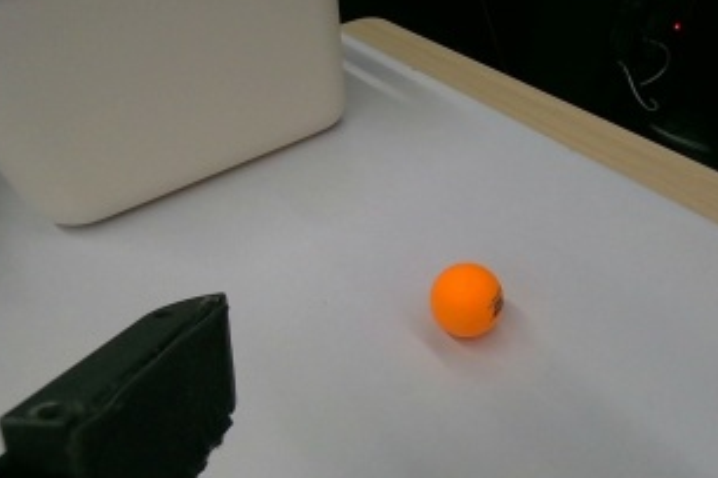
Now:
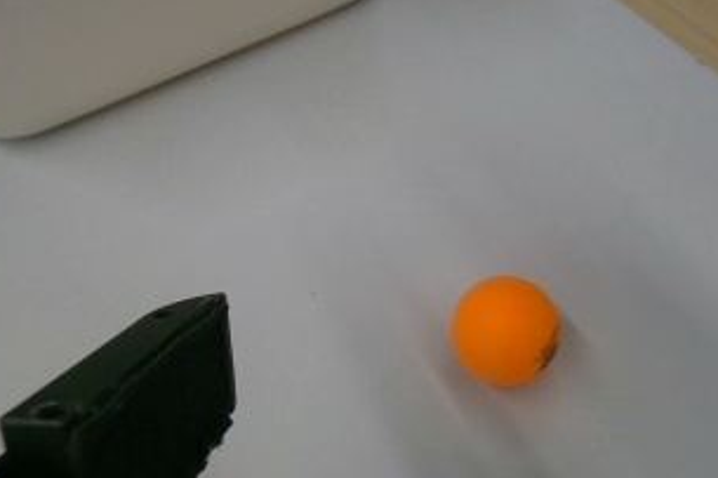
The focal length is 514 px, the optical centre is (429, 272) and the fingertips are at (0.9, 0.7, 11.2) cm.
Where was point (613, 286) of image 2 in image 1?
[537, 278]
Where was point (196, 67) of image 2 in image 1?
[222, 170]
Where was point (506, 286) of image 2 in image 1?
[463, 265]
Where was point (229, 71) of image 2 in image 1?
[244, 174]
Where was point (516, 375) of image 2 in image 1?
[476, 324]
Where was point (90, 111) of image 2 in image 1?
[142, 202]
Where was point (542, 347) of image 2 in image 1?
[492, 297]
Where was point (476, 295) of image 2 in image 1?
[443, 274]
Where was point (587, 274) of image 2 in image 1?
[518, 273]
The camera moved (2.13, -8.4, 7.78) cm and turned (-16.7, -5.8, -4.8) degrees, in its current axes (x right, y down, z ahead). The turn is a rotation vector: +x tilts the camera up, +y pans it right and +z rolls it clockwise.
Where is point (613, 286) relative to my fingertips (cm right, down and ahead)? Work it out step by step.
In image 1: (537, 278)
Lens distortion: small
Without the rotation = (537, 278) rotated by (16.7, 5.8, 4.8) degrees = (604, 135)
Parallax in y = 135 - 286 = -151 px
Pixels from centre = 135 - 272 = -137 px
Depth = (focal length * move down - pixels from centre * move ahead) / parallax = (514 * (-8.4) - (-137) * 7.78) / (-151) = (-4317.6 - (-1065.86)) / (-151) = -3251.74 / (-151) = 21.5 cm
Right of the camera = (x - centre x) * depth / focal length = (613 - 429) * 21.5 / 514 = 7.7 cm
Down from the camera = (y - centre y) * depth / focal length = (286 - 272) * 21.5 / 514 = 0.6 cm
From the fingertips = (right, down, depth) - fingertips = (7.7, 0.6, 21.5) - (0.9, 0.7, 11.2) = (6.8, -0.1, 10.3) cm
Would the fingertips close on that exact spot? no
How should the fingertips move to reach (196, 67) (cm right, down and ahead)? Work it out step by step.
In image 1: (222, 170)
Lens distortion: small
Without the rotation = (222, 170) rotated by (16.7, 5.8, 4.8) degrees = (277, -10)
Parallax in x = 277 - 196 = 81 px
Pixels from centre = 277 - 429 = -152 px
Depth = (focal length * move right - pixels from centre * move ahead) / parallax = (514 * 2.13 - (-152) * 7.78) / 81 = (1094.82 - (-1182.56)) / 81 = 2277.38 / 81 = 28.1 cm
Right of the camera: about -12.8 cm
Down from the camera: about -11.3 cm
From the fingertips = (right, down, depth) - fingertips = (-12.8, -11.3, 28.1) - (0.9, 0.7, 11.2) = (-13.7, -12.0, 16.9) cm
Would the fingertips close on that exact spot? no
